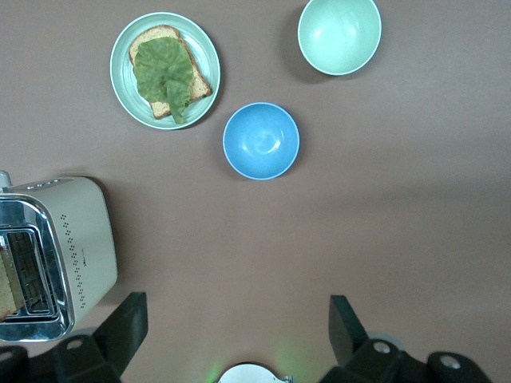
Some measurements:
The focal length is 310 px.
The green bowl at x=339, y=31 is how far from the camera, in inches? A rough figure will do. 21 inches
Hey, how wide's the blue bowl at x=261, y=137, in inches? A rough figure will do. 5 inches
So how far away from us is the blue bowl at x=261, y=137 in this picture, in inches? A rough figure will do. 23 inches
